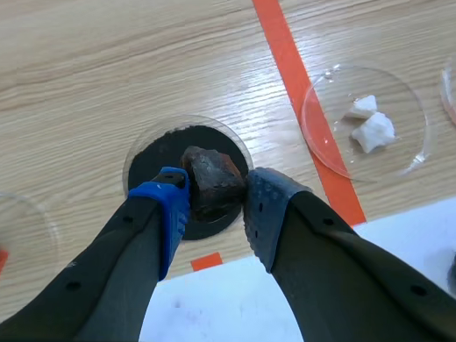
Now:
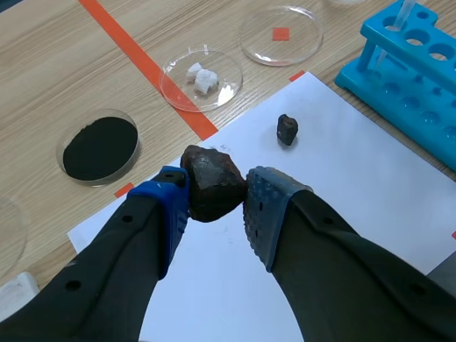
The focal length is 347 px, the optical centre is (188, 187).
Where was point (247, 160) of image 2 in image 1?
hidden
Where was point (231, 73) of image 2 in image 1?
[411, 129]
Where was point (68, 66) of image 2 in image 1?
[171, 8]
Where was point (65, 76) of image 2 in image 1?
[162, 25]
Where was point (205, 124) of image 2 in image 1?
[350, 201]
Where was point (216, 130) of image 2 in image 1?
[363, 218]
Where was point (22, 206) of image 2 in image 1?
[55, 224]
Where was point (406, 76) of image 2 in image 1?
out of view
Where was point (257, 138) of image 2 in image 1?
[418, 260]
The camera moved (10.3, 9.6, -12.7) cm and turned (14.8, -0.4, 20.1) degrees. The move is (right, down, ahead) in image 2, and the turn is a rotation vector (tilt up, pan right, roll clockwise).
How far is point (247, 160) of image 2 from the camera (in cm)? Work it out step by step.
In image 1: hidden, so can't triangulate
Depth by eye ≈ 33.0 cm
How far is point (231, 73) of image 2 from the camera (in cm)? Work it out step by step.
In image 1: (411, 129)
Lens distortion: small
Without the rotation = (411, 129) rotated by (-14.8, 0.4, -20.1) degrees = (389, 146)
Parallax in x = 389 - 231 = 158 px
Pixels from centre = 389 - 188 = 201 px
Depth = (focal length × move right - pixels from centre × move ahead) / parallax = (347 × 10.3 - 201 × (-12.7)) / 158 = (3574.1 - (-2552.7)) / 158 = 6126.8 / 158 = 38.8 cm
